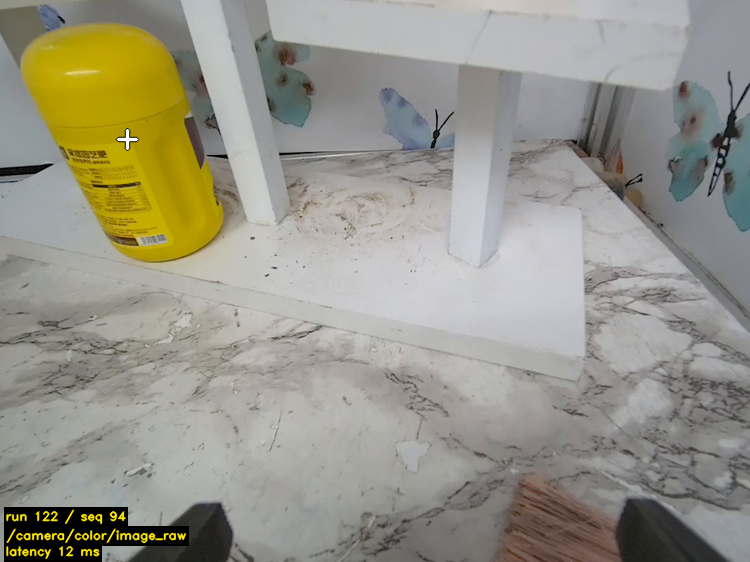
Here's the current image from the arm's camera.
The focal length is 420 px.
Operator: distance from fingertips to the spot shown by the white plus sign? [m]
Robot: Approximately 0.239 meters
